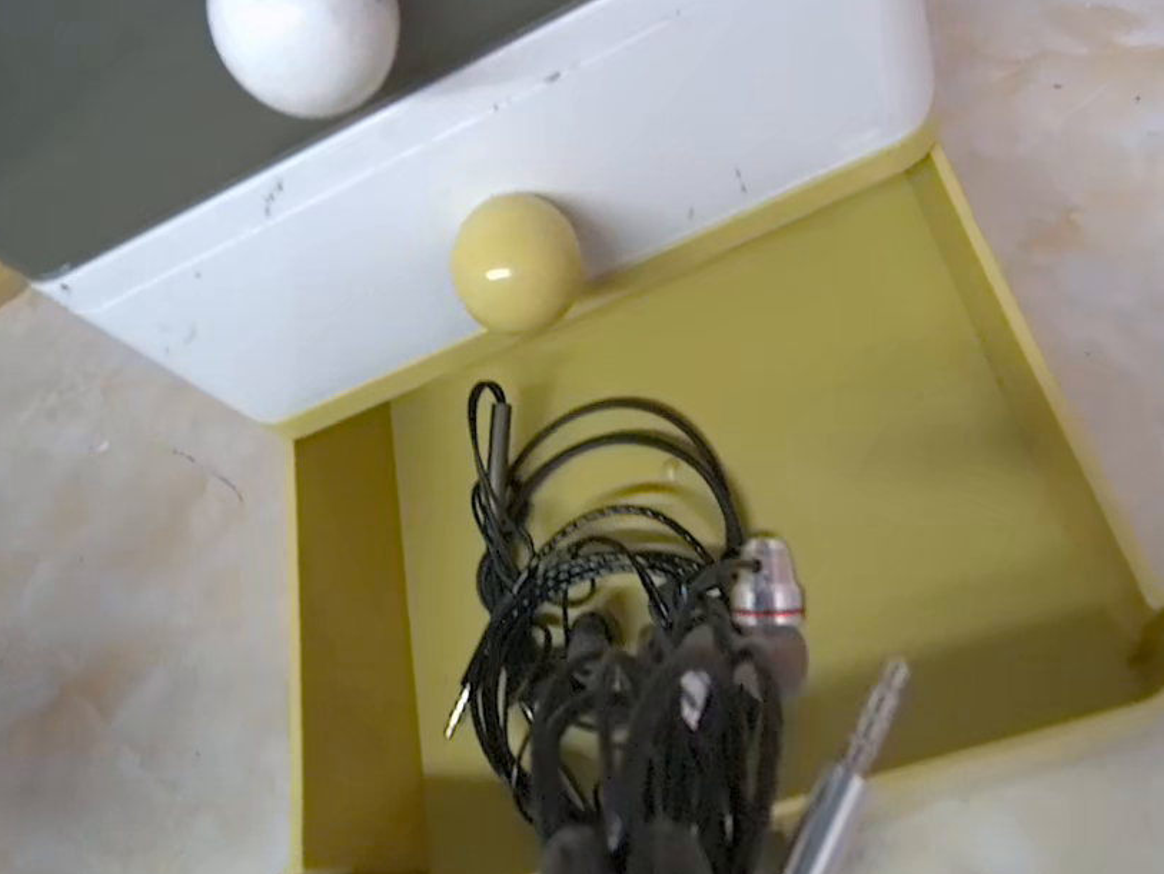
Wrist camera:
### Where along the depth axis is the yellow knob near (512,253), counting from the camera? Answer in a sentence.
Looking through the camera, the yellow knob near (512,253) is about 20.3cm away.

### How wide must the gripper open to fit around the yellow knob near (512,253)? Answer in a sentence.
To fit around the yellow knob near (512,253), the fingers should spread 2.7cm.

